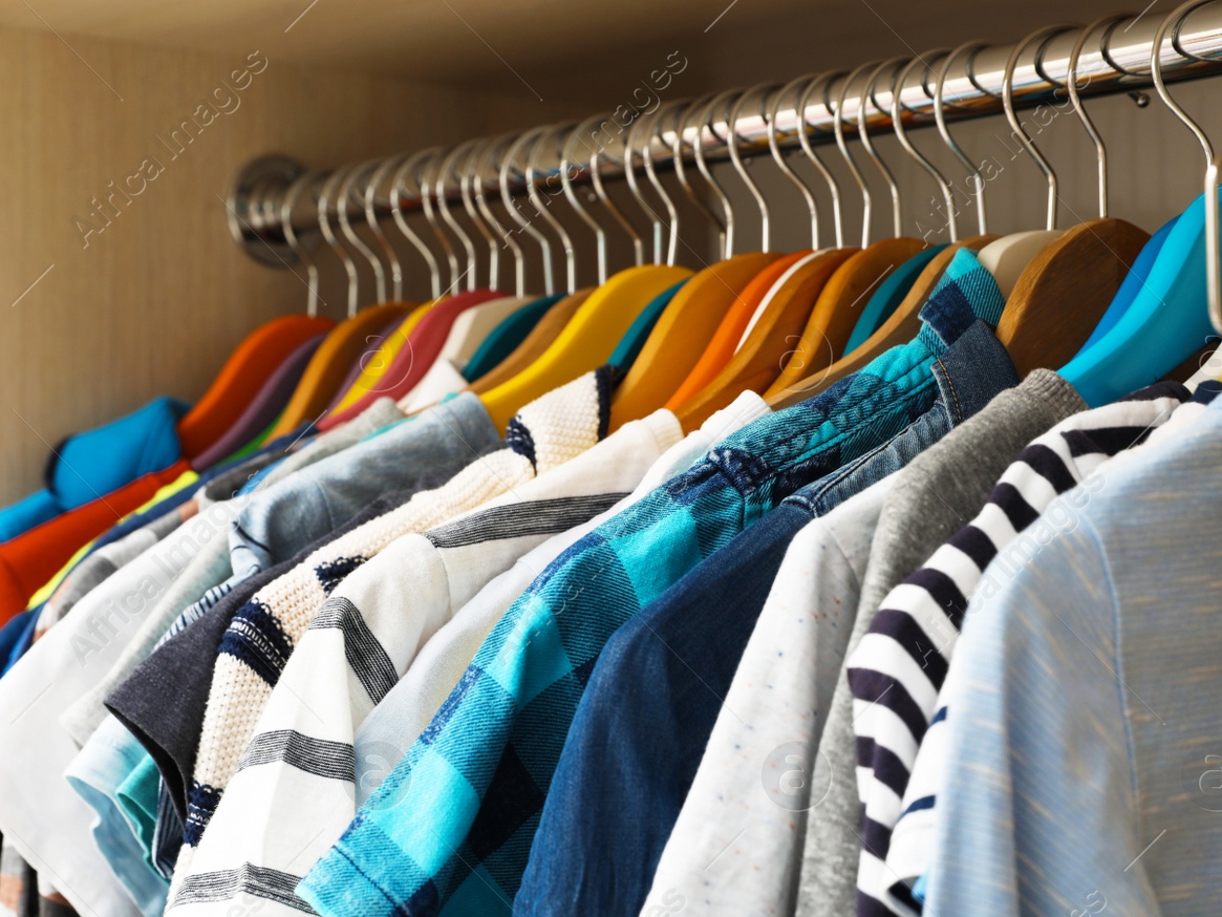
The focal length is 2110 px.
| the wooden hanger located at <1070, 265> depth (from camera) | 35in. |
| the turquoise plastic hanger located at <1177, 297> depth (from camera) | 34in. |
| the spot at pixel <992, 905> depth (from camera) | 26in. |
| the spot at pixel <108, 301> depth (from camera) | 49in. |
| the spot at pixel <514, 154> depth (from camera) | 45in. |
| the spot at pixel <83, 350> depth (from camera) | 49in. |
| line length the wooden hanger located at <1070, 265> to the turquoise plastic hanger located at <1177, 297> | 2in. |
